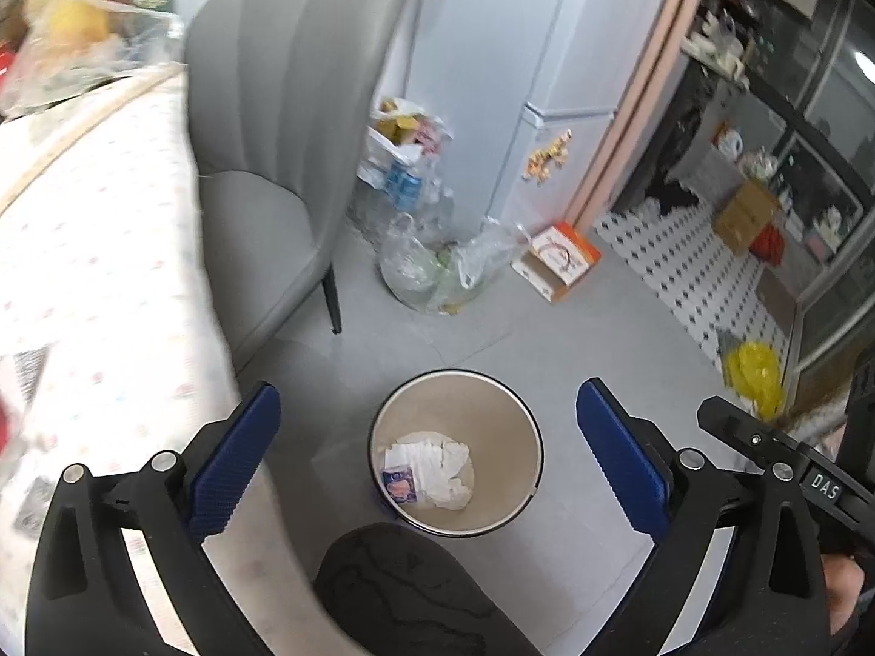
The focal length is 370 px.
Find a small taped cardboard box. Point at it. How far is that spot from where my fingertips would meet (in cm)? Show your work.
Where the fingertips would meet: at (425, 376), depth ≈ 13.1 cm
Small taped cardboard box: at (559, 256), depth ≈ 119.3 cm
Ahead = object depth − fingertip depth = 119.3 − 13.1 = 106.2 cm
Right of the fingertips ≈ 44.7 cm
Down from the fingertips ≈ -11.3 cm
Straight-line distance = √(ahead² + right² + down²) = √(106.2² + 44.7² + (-11.3)²) = 115.8 cm
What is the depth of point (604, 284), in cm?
132.1
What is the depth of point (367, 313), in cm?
105.5
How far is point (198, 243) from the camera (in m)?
0.22
